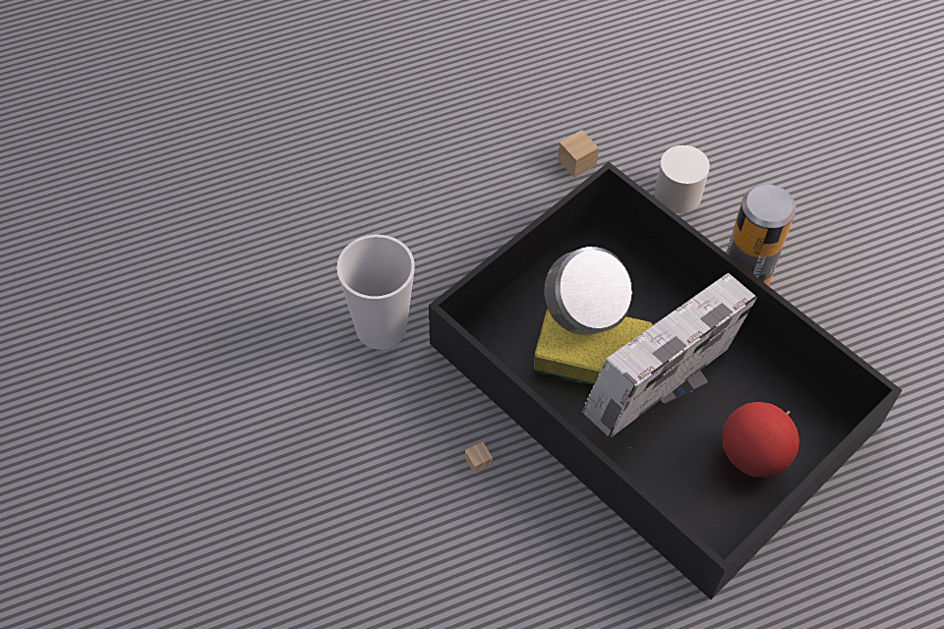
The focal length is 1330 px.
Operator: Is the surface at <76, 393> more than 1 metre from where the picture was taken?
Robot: yes
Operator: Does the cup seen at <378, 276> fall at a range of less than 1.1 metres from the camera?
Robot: no
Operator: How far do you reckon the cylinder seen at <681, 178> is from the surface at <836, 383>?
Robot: 0.27 metres
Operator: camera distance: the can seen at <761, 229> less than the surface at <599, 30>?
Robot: yes
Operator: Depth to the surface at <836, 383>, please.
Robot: 1.32 metres
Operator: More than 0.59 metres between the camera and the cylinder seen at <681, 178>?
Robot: yes
